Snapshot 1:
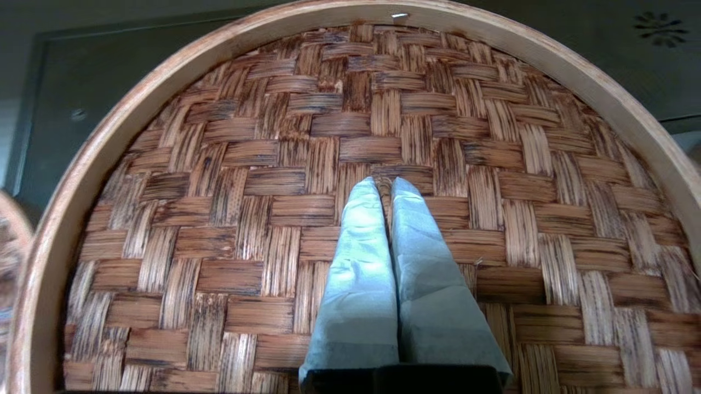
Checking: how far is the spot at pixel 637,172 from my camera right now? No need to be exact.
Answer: Around 17cm.
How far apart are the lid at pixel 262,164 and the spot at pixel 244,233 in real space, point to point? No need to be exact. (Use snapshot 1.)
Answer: Around 4cm.
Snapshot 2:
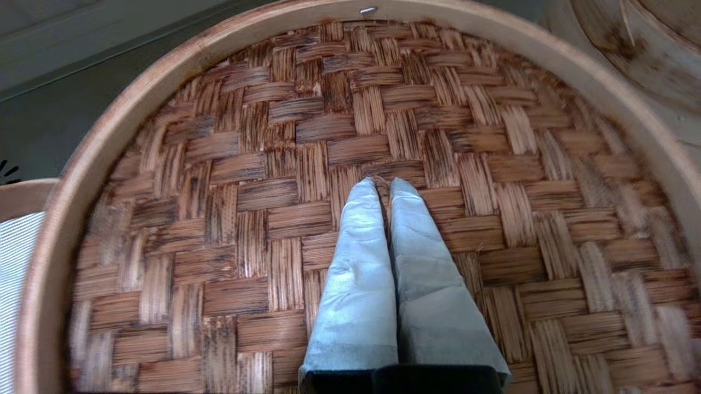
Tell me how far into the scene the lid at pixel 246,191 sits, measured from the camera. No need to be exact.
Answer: Around 16cm.
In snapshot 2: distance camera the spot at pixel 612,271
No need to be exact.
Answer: Around 14cm.
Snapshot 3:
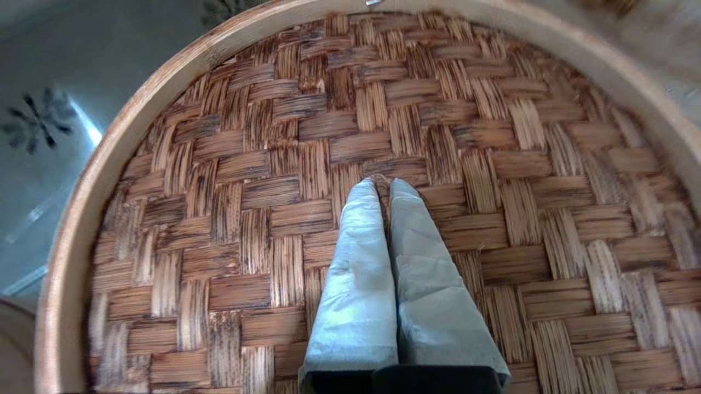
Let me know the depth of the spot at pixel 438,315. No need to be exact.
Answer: Around 8cm.
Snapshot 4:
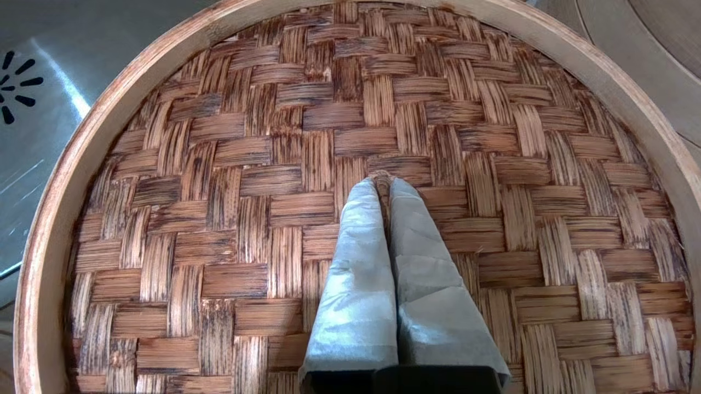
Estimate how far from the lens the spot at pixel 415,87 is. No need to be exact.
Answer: Around 16cm.
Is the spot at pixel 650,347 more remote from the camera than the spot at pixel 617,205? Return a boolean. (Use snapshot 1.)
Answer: False
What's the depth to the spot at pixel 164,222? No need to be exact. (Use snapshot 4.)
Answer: Around 15cm.
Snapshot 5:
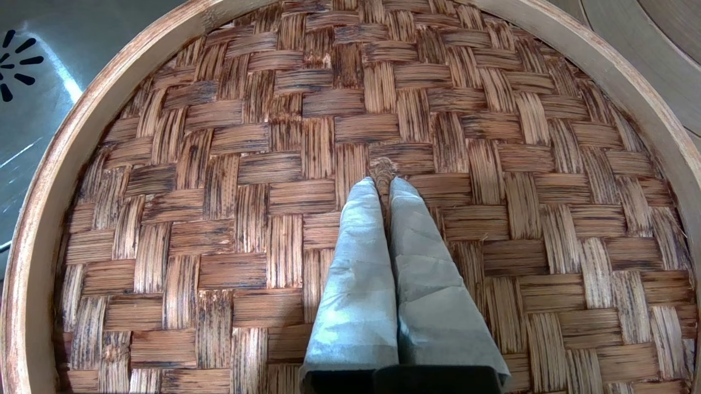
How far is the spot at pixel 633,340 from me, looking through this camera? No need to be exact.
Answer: Around 13cm.
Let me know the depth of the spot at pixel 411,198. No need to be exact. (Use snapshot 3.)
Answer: Around 12cm.
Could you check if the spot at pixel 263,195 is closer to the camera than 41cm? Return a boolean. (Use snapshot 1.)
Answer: True
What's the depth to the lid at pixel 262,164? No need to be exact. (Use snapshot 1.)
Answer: Around 18cm.
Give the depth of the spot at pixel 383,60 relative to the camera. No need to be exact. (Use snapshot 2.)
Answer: Around 19cm.
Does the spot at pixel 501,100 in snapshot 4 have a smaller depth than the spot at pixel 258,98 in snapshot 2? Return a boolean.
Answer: True
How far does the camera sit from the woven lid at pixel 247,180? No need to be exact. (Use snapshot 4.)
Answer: Around 15cm.
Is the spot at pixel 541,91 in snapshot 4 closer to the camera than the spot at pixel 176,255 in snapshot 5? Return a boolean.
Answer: False
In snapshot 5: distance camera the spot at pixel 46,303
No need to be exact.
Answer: Around 13cm.
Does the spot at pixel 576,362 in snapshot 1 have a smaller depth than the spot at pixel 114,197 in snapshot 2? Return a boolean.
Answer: True
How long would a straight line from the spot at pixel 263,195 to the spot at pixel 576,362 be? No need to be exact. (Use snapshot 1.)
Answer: Around 15cm.
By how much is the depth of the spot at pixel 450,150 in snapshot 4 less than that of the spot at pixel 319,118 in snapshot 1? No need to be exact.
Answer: 4cm.
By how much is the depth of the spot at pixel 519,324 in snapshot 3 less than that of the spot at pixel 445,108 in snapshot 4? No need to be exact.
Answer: 2cm.
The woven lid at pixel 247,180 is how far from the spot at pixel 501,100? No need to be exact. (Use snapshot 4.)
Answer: Around 12cm.
